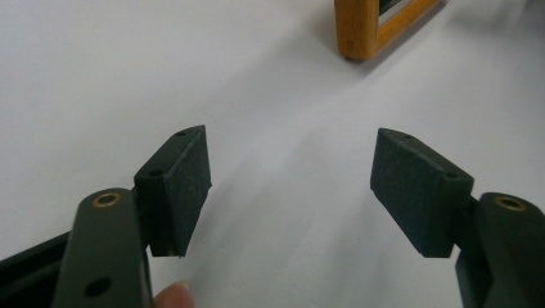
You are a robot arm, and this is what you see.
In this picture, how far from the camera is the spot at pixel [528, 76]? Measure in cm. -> 18.3 centimeters
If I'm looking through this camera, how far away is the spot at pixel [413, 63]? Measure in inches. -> 7.0 inches
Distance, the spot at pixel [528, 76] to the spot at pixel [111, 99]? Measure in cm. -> 25.6 centimeters
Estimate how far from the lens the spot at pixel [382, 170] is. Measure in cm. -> 10.1 centimeters
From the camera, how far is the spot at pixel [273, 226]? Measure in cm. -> 12.0 centimeters
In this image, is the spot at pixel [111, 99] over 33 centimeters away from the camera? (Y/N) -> N
